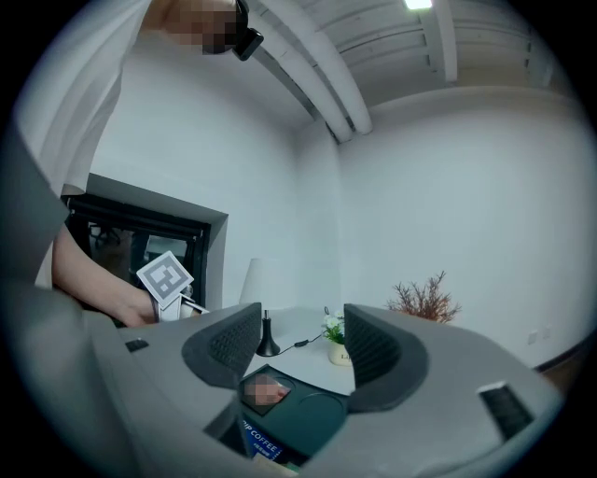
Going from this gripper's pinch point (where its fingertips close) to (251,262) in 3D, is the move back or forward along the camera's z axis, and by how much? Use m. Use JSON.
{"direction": "forward", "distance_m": 0.386}

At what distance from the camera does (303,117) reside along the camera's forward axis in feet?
4.111

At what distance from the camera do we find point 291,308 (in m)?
1.018

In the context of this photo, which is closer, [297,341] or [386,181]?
[297,341]

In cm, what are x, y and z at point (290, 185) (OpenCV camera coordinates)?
(-9.5, -45.3, 120.7)

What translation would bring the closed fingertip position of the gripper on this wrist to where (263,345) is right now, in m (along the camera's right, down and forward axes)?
(-0.132, 0.352, 0.324)

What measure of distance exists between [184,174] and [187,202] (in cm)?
14.6

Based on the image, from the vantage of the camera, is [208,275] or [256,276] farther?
[208,275]

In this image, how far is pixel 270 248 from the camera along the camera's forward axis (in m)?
0.921

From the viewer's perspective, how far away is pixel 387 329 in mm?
62

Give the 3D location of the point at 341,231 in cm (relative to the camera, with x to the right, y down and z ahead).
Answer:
(29.1, -3.6, 98.1)

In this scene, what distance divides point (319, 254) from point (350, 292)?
0.364m

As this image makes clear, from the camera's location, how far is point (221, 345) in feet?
0.194

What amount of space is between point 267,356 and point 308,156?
59.40 inches

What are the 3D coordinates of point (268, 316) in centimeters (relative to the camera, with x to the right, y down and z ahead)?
(-12.4, 30.3, 47.6)

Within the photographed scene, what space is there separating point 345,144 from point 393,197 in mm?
778

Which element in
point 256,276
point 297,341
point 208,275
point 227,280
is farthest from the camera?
point 208,275

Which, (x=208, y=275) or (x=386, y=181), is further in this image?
(x=386, y=181)

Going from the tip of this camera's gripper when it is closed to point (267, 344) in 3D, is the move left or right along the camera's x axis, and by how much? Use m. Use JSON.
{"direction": "left", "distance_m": 0.118}

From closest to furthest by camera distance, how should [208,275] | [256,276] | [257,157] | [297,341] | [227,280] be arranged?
[256,276] → [297,341] → [227,280] → [208,275] → [257,157]

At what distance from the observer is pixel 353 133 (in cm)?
123.4

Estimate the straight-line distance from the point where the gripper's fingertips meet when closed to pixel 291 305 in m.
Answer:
0.389

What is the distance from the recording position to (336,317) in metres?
0.390

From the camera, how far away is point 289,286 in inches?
18.78

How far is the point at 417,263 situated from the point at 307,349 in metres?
0.866

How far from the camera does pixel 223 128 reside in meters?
0.728

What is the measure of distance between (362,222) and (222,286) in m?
1.047
